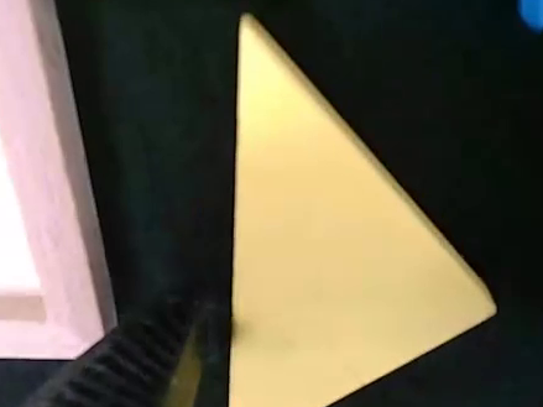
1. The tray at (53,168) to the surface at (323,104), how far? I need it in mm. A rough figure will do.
47
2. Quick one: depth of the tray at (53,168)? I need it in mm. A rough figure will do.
95
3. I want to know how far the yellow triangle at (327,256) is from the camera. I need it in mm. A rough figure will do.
108
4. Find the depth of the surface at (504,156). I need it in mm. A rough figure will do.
97
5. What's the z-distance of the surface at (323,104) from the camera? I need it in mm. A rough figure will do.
92
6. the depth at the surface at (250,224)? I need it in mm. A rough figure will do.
105
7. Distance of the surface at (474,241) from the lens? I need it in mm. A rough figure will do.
107
